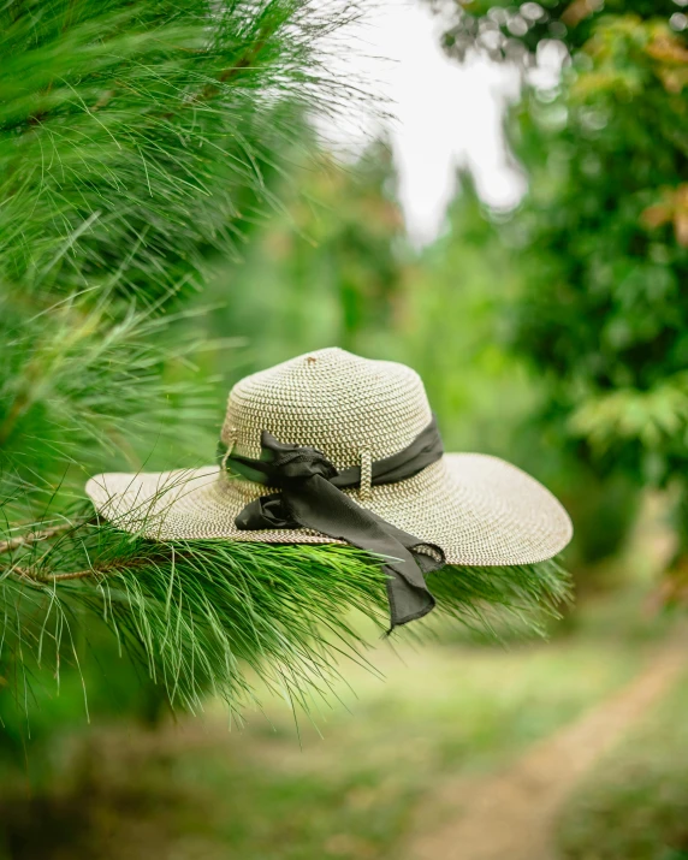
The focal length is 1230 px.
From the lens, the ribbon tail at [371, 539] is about 98 cm away.
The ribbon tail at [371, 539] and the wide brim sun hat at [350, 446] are 10 cm apart.
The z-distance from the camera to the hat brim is 108 cm.
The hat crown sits 106 cm from the camera.
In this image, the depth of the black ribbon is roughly 100 cm.
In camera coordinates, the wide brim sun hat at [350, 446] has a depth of 105 cm.
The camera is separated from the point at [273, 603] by 95 cm.
